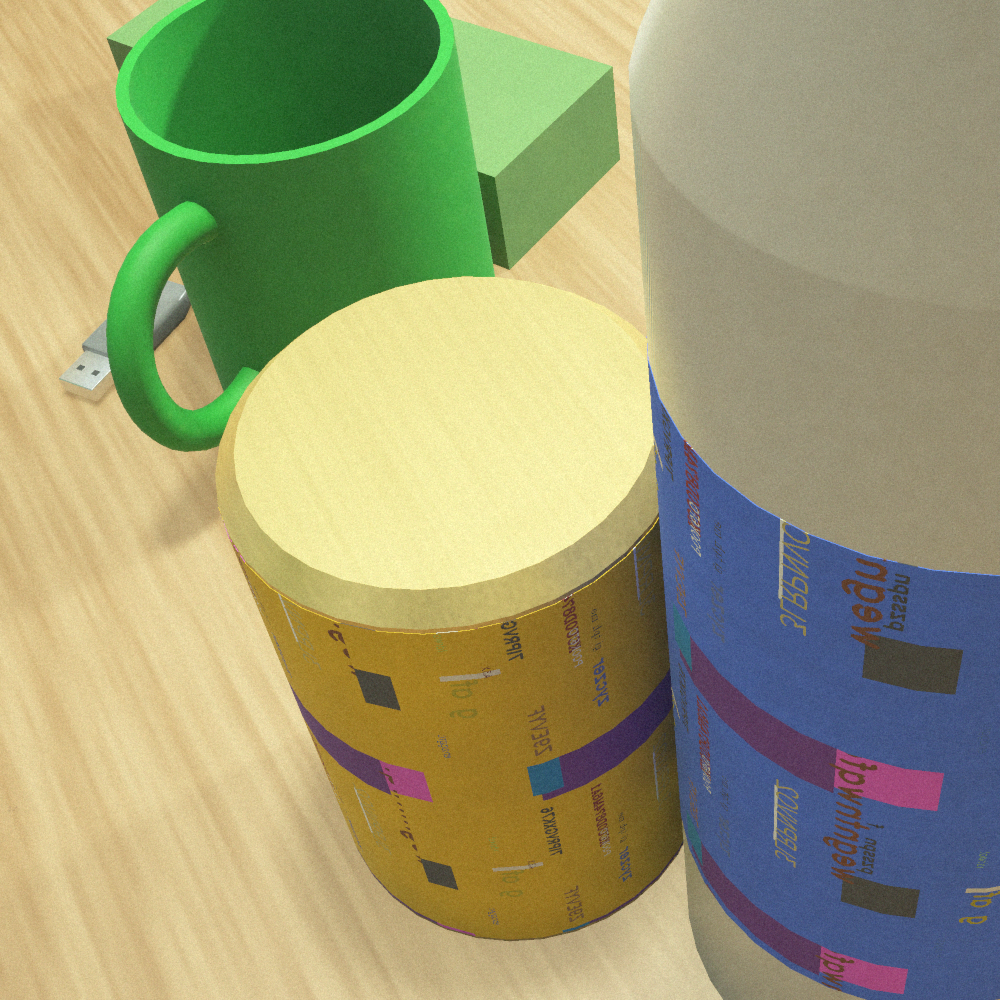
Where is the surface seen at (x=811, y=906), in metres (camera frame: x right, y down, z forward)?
(0.046, 0.060, 0.223)

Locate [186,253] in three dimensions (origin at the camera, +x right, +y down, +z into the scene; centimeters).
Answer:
(-6.8, -5.3, 32.9)

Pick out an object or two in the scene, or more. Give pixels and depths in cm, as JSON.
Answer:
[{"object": "mug", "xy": [292, 205], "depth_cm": 32.6}]

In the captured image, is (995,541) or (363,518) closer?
(995,541)

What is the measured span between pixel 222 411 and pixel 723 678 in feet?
0.641

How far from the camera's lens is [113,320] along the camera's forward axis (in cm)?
32.3

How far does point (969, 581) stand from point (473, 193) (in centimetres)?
22.8

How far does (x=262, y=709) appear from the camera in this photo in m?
0.337

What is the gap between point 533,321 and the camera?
24.6 cm

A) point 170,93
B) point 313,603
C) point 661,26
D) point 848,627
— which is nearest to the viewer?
point 661,26

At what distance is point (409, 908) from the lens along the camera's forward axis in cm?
29.6

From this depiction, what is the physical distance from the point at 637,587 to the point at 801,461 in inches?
2.99

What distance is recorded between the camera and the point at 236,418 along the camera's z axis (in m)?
0.242

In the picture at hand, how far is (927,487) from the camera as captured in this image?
14.6 centimetres

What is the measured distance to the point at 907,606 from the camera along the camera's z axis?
16.1cm

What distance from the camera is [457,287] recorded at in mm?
254

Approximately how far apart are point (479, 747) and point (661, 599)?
0.037 meters

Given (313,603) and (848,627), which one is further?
(313,603)
